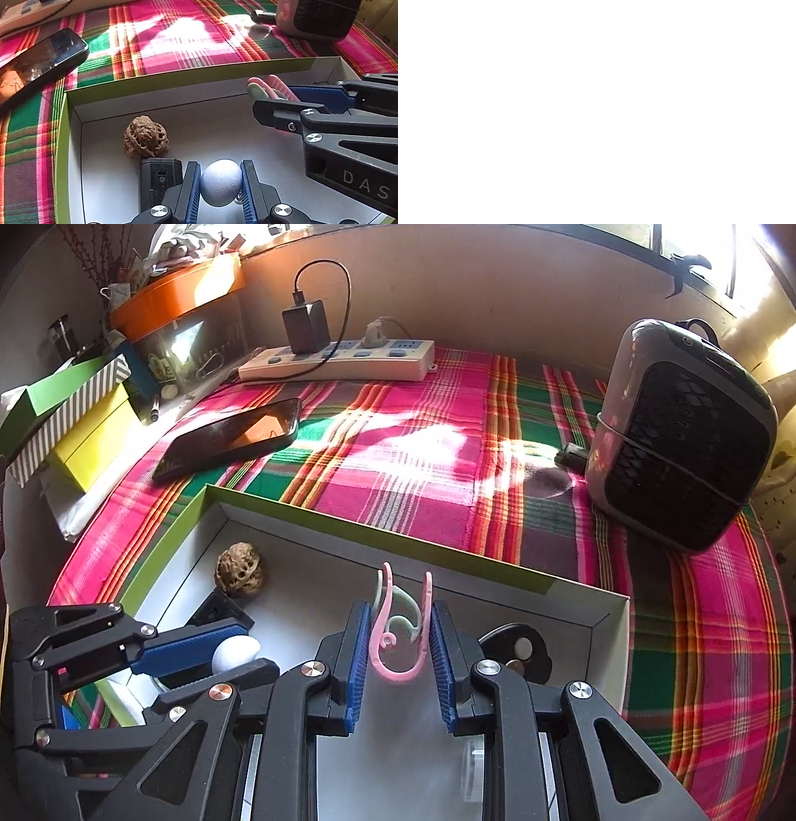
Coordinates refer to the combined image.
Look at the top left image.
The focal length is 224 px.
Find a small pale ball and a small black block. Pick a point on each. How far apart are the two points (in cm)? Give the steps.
Small pale ball: pixel (221, 182), depth: about 10.4 cm
Small black block: pixel (161, 178), depth: about 11.4 cm
Gap in the image plane: about 3.2 cm
Depth gap = 11.4 - 10.4 = 1.0 cm
Total distance = sqrt(gap in the image plane^2 + depth gap^2) = sqrt(3.2^2 + 1.0^2) = 3.4 cm
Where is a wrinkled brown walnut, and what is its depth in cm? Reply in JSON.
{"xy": [145, 137], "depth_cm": 12.1}
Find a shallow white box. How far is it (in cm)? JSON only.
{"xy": [161, 79], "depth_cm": 14.6}
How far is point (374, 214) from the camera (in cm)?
13.0
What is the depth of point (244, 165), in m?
0.112
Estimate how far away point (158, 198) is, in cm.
10.6
